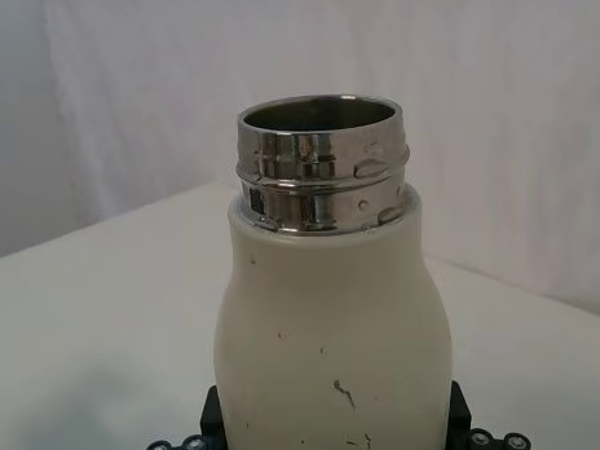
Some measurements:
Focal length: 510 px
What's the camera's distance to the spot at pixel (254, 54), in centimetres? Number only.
60.0
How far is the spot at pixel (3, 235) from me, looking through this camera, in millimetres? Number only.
918
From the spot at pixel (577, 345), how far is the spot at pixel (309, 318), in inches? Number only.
14.3
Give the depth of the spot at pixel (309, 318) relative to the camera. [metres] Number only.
0.117
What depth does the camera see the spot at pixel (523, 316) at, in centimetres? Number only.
43.6
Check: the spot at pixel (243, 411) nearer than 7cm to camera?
No
